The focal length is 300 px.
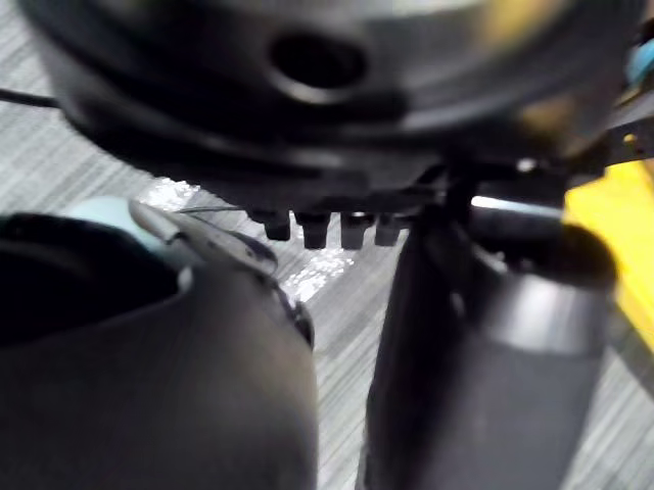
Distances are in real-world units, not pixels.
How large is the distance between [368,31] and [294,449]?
3.97 inches

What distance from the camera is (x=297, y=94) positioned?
40 mm

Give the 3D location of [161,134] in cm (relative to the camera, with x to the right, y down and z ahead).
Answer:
(-2.6, -1.9, 4.5)

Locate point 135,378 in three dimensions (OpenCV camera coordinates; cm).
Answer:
(-4.0, 2.2, 5.9)

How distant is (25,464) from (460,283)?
2.52 inches

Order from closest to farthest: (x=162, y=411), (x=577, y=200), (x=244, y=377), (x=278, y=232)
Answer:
(x=162, y=411) → (x=244, y=377) → (x=278, y=232) → (x=577, y=200)

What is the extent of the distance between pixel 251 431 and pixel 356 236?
86 mm

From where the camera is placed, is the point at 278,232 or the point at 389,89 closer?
the point at 389,89

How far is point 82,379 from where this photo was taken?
0.168 ft

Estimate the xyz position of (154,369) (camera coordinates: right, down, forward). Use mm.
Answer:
(-39, 22, 64)

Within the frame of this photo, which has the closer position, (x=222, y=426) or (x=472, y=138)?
(x=472, y=138)

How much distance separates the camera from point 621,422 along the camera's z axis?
31.54 inches

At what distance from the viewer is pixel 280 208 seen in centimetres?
8.3

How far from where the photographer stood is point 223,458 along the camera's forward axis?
68 mm

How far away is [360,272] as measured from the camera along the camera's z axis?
0.600 meters

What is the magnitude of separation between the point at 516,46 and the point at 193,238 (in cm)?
10.8

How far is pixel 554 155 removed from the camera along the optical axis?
0.049 meters

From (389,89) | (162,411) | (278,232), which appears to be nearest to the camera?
(389,89)

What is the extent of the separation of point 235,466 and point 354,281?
0.534 meters

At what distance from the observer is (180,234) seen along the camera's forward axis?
108mm

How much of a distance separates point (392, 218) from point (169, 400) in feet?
0.269

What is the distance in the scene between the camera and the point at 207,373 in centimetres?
7.4

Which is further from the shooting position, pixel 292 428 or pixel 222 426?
pixel 292 428
